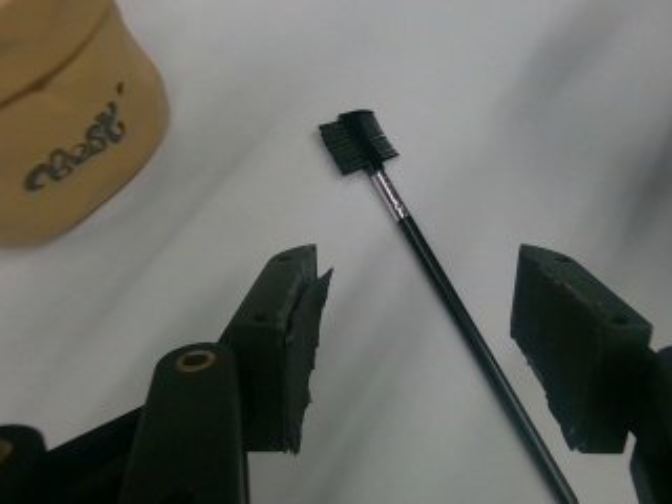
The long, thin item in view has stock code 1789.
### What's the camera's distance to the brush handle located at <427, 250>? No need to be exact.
169 mm

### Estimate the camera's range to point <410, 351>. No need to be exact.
159 mm

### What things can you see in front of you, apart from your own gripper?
A black brush-and-comb tool and a tan object with dark lettering

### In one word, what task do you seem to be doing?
Grasping

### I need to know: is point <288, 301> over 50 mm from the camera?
yes

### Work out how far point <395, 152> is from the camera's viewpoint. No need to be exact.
181 mm

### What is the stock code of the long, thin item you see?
1789

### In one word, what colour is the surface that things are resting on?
White

